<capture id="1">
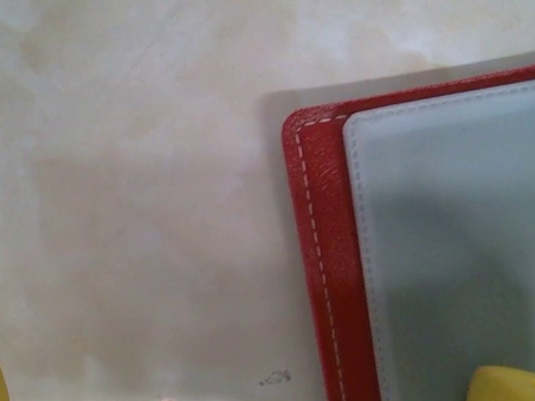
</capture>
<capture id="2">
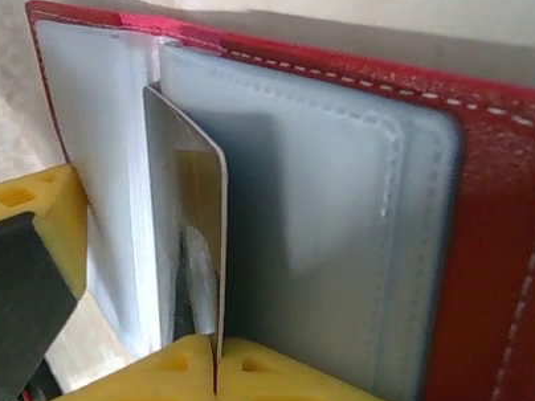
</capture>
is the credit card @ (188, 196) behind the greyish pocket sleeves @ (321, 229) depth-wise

Yes

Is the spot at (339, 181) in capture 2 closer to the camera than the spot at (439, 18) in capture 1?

Yes

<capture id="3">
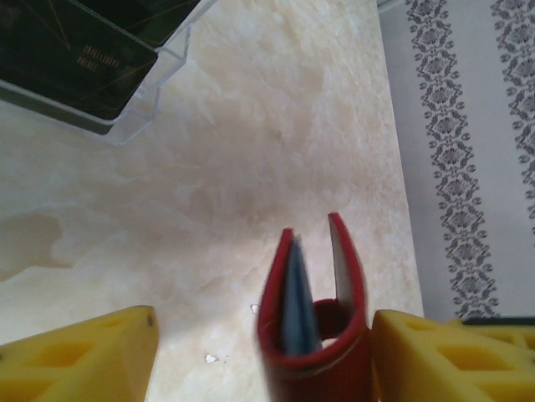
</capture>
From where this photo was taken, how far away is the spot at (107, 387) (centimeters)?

6.8 cm

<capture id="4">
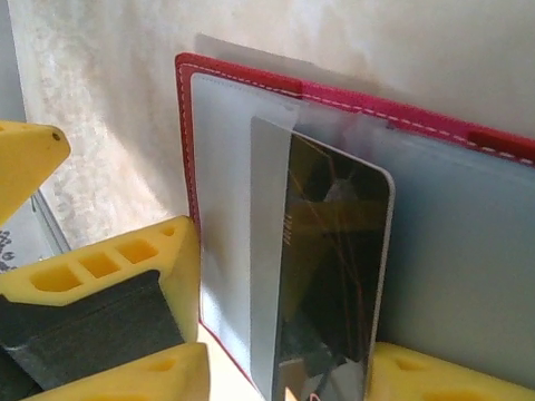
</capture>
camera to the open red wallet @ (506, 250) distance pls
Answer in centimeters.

6.6 cm

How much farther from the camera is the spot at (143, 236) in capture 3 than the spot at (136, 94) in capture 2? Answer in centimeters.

6.2 cm

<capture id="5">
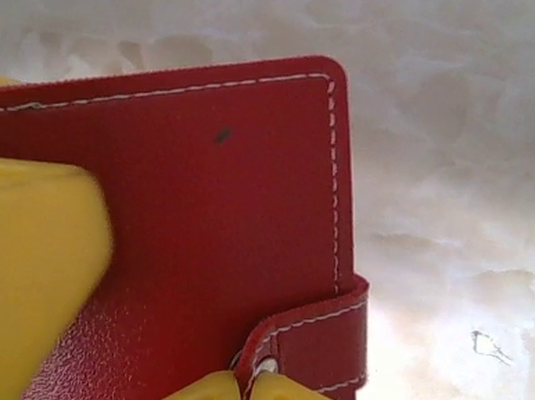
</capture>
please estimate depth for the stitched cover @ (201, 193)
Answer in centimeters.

8.9 cm

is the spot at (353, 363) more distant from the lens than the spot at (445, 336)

No

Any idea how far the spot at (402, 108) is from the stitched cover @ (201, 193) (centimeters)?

13.2 cm

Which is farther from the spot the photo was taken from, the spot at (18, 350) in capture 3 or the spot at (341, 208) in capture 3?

The spot at (341, 208) in capture 3

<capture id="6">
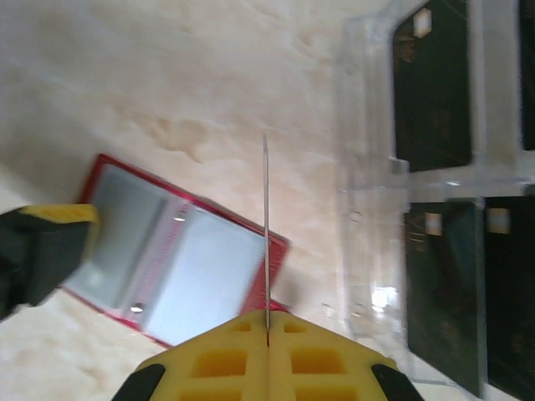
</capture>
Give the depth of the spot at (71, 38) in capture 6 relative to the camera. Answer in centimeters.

24.8 cm

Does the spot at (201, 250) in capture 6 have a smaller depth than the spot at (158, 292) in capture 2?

No

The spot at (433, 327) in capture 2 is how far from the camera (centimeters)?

7.1 cm

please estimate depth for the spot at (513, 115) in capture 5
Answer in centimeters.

19.7 cm

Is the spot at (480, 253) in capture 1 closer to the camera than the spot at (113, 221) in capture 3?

Yes

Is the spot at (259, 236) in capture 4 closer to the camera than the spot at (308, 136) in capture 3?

Yes

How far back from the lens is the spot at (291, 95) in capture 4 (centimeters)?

10.6 cm

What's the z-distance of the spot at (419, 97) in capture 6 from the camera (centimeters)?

17.1 cm

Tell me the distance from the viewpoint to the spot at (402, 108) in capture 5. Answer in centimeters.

20.2 cm

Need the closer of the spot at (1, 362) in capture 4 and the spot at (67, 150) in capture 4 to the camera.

The spot at (1, 362) in capture 4

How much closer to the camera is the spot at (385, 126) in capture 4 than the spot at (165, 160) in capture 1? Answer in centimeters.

2.1 cm

